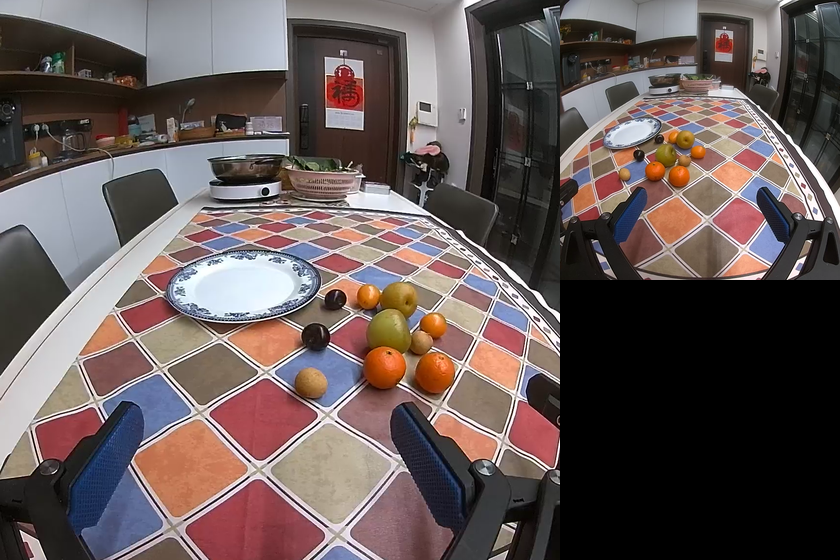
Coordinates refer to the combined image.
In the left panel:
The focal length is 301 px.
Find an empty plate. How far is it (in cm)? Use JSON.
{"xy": [243, 286], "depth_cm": 42.7}
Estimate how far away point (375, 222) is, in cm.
73.1
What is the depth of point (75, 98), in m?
1.198
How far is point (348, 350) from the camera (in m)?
0.313
